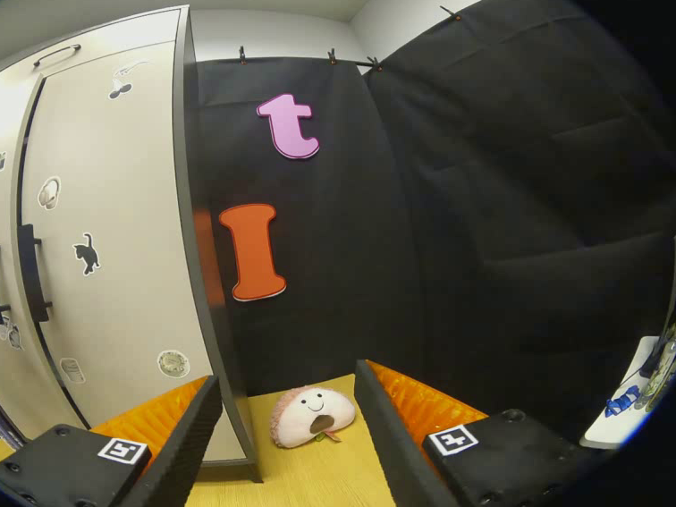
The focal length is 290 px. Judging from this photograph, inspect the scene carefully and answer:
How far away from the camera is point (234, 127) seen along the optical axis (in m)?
0.798

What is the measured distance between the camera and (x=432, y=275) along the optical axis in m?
0.945

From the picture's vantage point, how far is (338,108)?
3.045ft

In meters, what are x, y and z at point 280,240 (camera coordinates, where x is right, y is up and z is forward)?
(-0.173, 0.043, 0.850)

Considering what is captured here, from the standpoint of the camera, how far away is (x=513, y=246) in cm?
68.6

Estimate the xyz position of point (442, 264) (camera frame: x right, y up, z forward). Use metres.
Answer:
(0.348, -0.040, 0.906)

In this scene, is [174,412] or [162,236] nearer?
[174,412]

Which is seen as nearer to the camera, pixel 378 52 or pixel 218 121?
pixel 218 121

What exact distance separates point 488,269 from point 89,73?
1.047m

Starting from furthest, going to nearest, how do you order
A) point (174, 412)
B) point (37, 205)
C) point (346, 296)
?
point (346, 296) > point (37, 205) > point (174, 412)

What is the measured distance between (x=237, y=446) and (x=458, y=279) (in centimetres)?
78.2

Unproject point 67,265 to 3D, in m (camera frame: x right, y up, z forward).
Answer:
(-0.339, -0.019, 0.242)

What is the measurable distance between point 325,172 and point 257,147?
235 mm

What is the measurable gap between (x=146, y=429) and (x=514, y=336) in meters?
0.872

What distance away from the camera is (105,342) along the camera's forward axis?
0.866 feet

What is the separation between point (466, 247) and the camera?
0.822 meters

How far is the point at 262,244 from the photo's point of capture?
2.717ft

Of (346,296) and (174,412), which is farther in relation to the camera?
(346,296)

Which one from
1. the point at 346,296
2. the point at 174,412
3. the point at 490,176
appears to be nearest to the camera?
the point at 174,412

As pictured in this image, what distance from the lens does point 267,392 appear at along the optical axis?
86.1cm

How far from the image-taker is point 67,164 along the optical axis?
23.5 cm

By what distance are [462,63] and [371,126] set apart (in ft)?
1.470

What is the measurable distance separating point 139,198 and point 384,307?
84.3cm
